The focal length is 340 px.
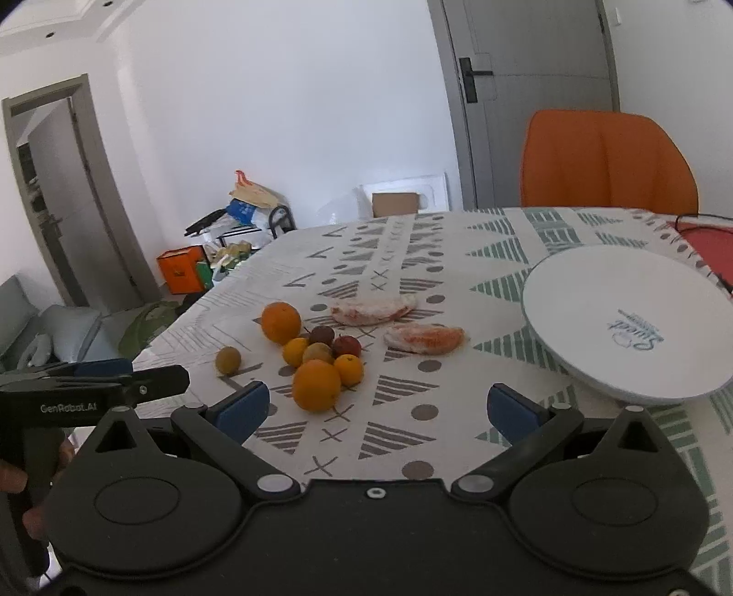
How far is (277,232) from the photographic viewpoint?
185.7 cm

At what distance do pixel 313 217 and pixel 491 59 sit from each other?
1305mm

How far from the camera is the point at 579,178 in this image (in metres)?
0.631

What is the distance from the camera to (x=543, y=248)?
375 millimetres

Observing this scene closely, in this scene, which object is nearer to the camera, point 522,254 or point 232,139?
point 522,254

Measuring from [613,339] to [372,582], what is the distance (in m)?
0.273

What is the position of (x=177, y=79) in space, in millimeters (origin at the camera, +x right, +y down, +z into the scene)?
(-1294, -1450, 1576)

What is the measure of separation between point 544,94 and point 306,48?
1.207 m

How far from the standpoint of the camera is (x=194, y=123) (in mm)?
1740

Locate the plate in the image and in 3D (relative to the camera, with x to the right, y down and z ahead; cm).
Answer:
[595, 316], at (19.0, 1.1, 25.4)

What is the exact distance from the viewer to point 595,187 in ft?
2.084

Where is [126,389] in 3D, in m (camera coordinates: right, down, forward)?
(-0.141, 0.048, 0.150)

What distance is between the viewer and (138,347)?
1869 mm

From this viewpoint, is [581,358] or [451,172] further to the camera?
[451,172]

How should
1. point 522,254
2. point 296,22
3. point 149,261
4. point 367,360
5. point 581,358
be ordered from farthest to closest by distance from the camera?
point 149,261
point 296,22
point 522,254
point 367,360
point 581,358

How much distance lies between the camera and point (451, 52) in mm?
1253

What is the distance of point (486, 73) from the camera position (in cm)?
127.3

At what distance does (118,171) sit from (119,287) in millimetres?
990
